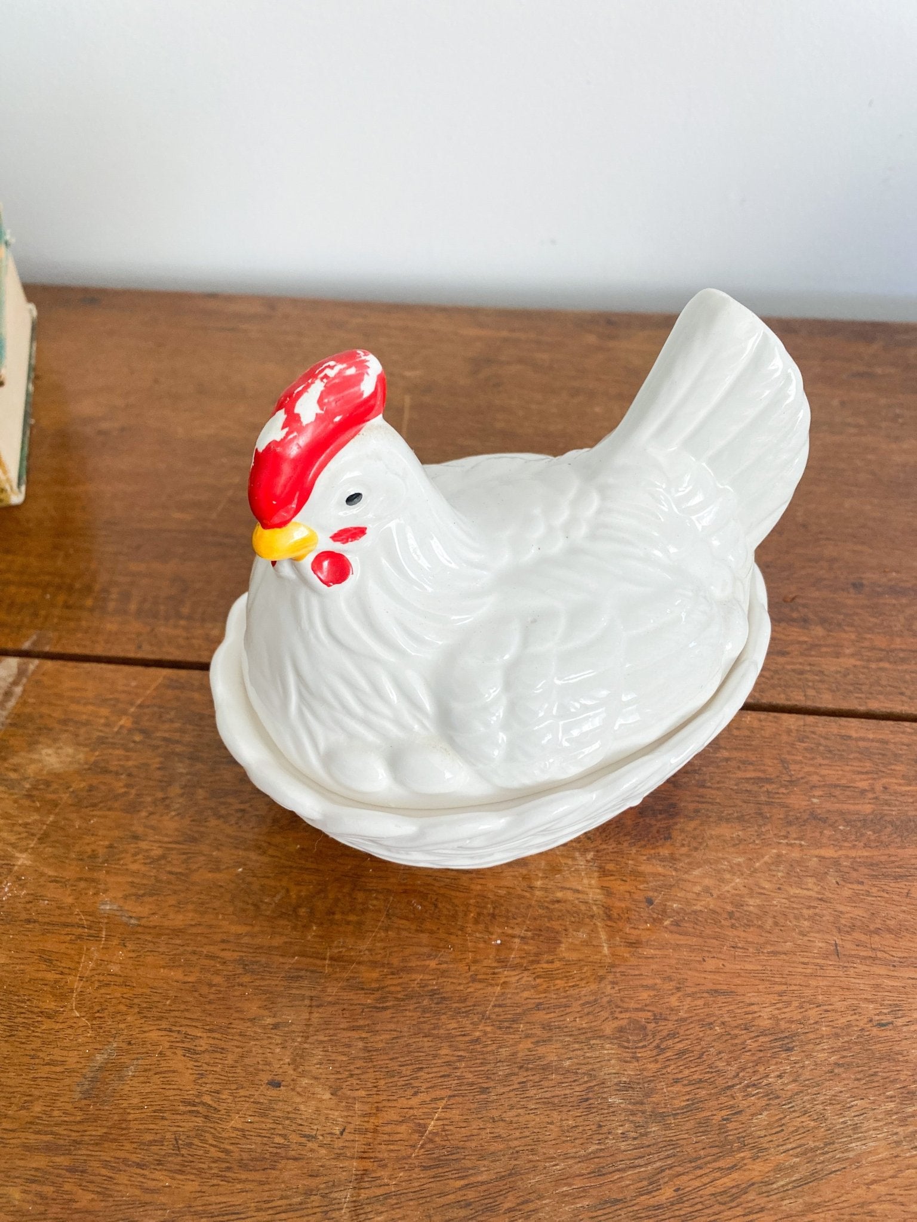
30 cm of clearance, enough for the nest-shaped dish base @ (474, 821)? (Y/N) Y.
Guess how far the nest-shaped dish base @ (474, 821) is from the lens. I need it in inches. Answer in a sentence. The estimated depth of the nest-shaped dish base @ (474, 821) from the camera is 16.0 in.
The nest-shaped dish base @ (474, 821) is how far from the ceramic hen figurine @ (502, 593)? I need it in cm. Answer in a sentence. A straight line from the ceramic hen figurine @ (502, 593) to the nest-shaped dish base @ (474, 821) would be 6.9 cm long.
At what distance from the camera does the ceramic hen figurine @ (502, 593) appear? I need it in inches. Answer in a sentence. The range from the camera to the ceramic hen figurine @ (502, 593) is 16.5 in.
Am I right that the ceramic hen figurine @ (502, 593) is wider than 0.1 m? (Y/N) Y.
